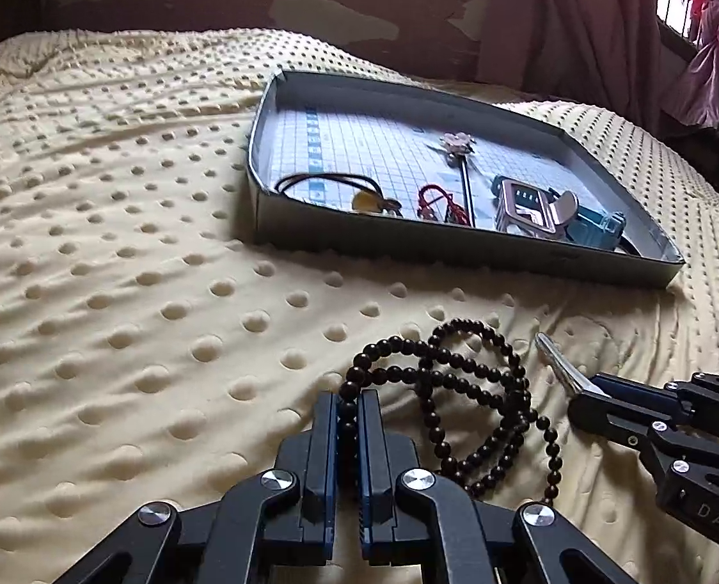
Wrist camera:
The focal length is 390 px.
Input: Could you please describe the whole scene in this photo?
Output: A shallow grey tray holding several small items rests on a cream, dotted fabric surface, with a tangled string of black beads in front of it. Black gripper jaws reach in from the bottom edge around part of the beads, and another black mechanical part with a metal tip is at the right. Purplish curtain-like fabric hangs in the dim background.
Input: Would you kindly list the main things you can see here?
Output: I can see a string of black beads, a grey tray of small items, a cream dotted fabric, black gripper parts and purplish draped fabric.
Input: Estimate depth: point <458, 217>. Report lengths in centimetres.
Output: around 25.4 cm
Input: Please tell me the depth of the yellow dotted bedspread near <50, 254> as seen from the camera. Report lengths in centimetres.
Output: around 13.3 cm
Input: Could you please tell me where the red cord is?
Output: Inside the grey tray.
